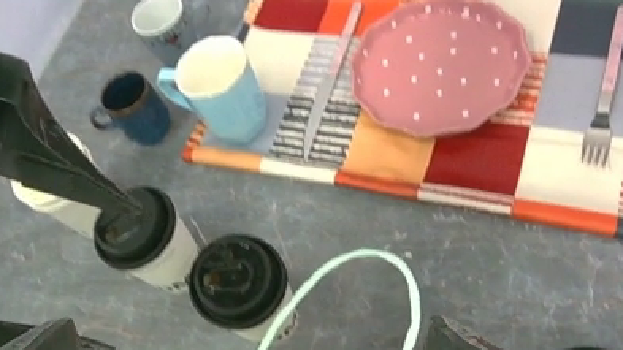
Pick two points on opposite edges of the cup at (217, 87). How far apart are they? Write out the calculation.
Actual size ≈ 12.4 cm
Edge pixels: (188, 50), (255, 137)
Size in the image = sqrt((255 - 188)^2 + (137 - 50)^2) = 110 px
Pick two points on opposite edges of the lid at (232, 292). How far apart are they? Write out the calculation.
Actual size ≈ 8.2 cm
Edge pixels: (217, 323), (259, 239)
Size in the image = sqrt((259 - 217)^2 + (323 - 239)^2) = 94 px
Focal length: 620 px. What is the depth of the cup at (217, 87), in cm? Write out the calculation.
Depth = focal length * actual size / size in the image = 620 * 12.4 / 110 = 69.9 cm
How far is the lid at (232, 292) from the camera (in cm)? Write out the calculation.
Depth = focal length * actual size / size in the image = 620 * 8.2 / 94 = 54.1 cm
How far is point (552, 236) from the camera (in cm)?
59.6
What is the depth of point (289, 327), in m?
0.624
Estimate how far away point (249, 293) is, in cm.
53.2
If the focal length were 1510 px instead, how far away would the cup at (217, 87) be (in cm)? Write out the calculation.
Depth = focal length * actual size / size in the image = 1510 * 12.4 / 110 = 170.2 cm
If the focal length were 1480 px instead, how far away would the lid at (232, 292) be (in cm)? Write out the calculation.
Depth = focal length * actual size / size in the image = 1480 * 8.2 / 94 = 129.1 cm
